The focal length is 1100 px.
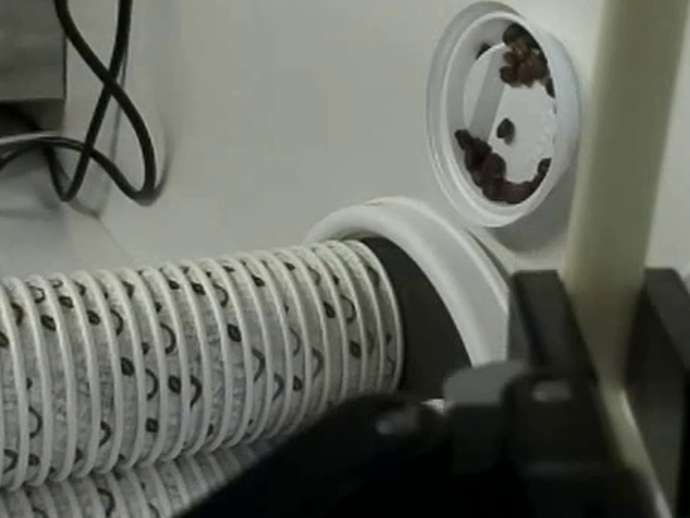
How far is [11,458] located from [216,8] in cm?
39.5

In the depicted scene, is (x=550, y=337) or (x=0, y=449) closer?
(x=550, y=337)

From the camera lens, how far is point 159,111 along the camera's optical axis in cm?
90.2

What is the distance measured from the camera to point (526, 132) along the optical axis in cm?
46.4

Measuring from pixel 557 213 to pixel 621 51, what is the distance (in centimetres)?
31.1

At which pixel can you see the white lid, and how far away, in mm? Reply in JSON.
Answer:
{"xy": [445, 101], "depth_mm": 504}

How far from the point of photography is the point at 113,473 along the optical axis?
0.505 m

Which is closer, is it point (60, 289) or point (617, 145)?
point (617, 145)

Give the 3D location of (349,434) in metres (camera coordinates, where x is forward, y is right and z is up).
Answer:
(0.118, 0.001, -0.019)

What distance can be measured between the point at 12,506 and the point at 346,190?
244mm

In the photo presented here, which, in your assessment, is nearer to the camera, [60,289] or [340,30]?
[60,289]

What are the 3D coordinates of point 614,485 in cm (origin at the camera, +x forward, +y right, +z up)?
(10.1, 2.5, -2.1)

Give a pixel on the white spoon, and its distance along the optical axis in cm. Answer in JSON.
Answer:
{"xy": [642, 47], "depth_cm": 14.4}

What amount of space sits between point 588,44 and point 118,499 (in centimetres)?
28.5

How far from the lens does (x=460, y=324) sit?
47.1 cm

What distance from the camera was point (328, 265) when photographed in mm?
540

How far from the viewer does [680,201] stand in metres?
0.387

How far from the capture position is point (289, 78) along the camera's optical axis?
26.40 inches

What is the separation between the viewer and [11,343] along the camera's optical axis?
458mm
